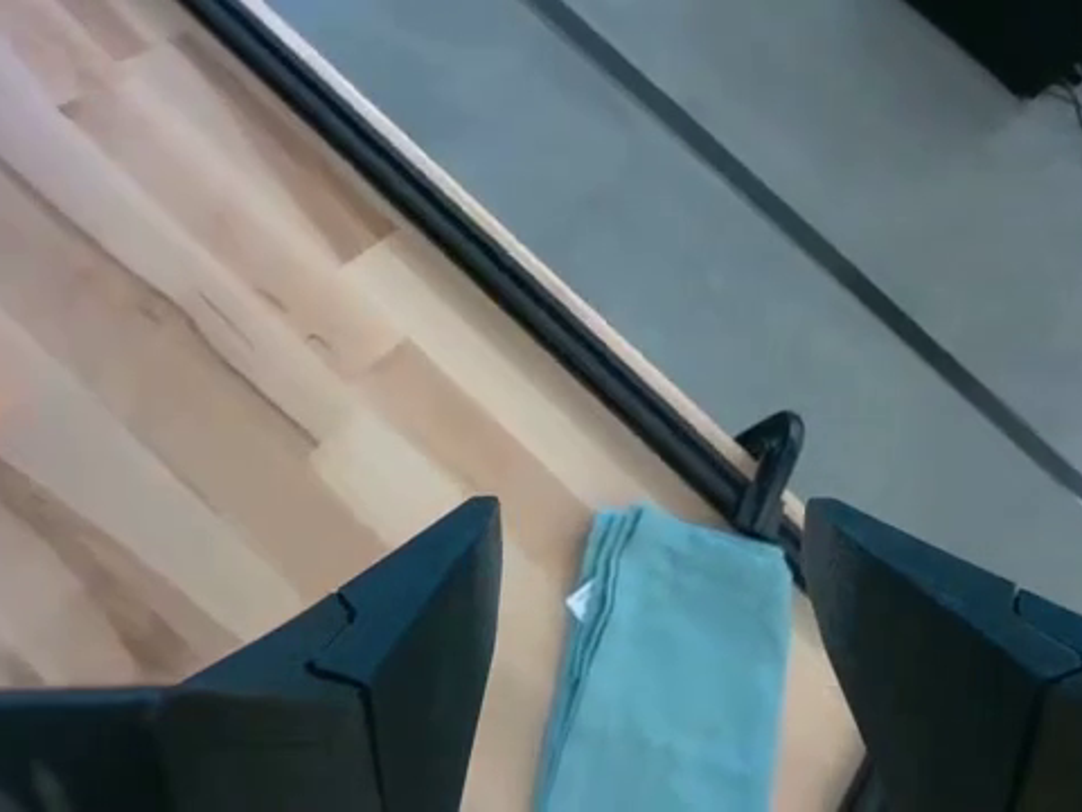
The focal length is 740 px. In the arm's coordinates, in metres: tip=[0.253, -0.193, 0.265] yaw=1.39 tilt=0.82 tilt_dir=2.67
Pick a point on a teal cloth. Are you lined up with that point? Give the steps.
Teal cloth: at (661, 655)
Spot straight below the gripper: (458, 663)
Offset right in the image ~ 0.102 m
Offset up in the image ~ 0.007 m
Image right, in the arm's axes = (cos(yaw), sin(yaw)) = (cos(1.39), sin(1.39)) = (0.180, 0.984)
Image up, in the arm's axes = (-sin(yaw), cos(yaw)) = (-0.984, 0.180)
Move = offset right * image right + offset up * image up = 0.102 * (0.180, 0.984) + 0.007 * (-0.984, 0.180) = (0.011, 0.102) m
Goal = tip + move = (0.253, -0.193) + (0.011, 0.102) = (0.264, -0.091) m
Length of the move = sqrt(0.011**2 + 0.102**2) = 0.103 m
Lined up (within 0.02 m)? 0.103 >= 0.02, so no
